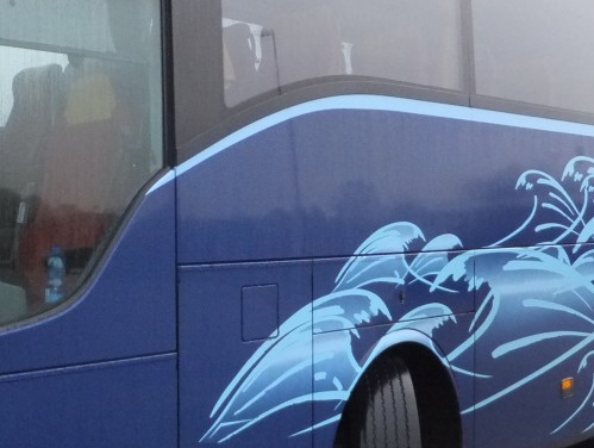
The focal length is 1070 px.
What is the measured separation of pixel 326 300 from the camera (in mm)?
4855

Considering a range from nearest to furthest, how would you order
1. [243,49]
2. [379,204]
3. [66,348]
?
[66,348] < [243,49] < [379,204]

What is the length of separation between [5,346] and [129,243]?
0.65 metres

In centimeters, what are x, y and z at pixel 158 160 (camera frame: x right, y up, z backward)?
(-52, 24, -396)

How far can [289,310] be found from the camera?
4.63 meters

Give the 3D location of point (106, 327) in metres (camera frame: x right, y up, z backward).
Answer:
(-0.66, -0.36, -3.68)

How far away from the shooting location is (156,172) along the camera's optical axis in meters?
3.95

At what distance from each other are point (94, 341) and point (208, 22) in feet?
4.59

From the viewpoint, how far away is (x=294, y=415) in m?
4.63

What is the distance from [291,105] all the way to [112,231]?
124cm

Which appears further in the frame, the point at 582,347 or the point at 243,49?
the point at 582,347

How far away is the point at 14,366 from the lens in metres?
3.35

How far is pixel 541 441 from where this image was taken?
22.0 feet

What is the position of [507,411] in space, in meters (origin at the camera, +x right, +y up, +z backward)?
(1.17, -1.06, -6.30)

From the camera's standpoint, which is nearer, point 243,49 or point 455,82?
point 243,49

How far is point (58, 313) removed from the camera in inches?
138

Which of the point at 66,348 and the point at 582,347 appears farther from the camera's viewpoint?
the point at 582,347

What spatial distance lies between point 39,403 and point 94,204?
712 millimetres

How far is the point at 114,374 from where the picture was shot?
3716mm

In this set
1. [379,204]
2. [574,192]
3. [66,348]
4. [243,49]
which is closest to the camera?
[66,348]

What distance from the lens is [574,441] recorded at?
7.12 m

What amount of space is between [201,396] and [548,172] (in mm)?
3342

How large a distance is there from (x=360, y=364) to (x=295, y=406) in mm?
528
